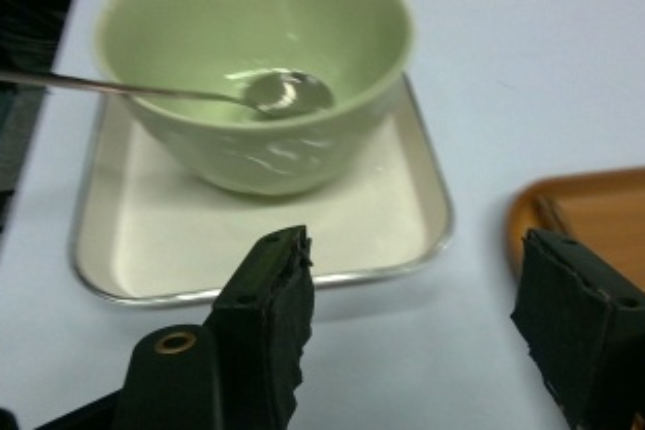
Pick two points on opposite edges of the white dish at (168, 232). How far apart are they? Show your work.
True size: about 15.0 cm
Edge pixels: (81, 203), (444, 188)
Size in pixels = sqrt((444 - 81)^2 + (203 - 188)^2) = 363 px
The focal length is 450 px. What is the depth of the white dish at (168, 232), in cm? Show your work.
Distance = focal length * true size / size in pixels = 450 * 15.0 / 363 = 18.6 cm
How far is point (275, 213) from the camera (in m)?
0.203
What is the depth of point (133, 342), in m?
0.169
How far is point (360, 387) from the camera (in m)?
0.165
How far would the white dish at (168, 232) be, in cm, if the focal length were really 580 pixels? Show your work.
Distance = focal length * true size / size in pixels = 580 * 15.0 / 363 = 24.0 cm
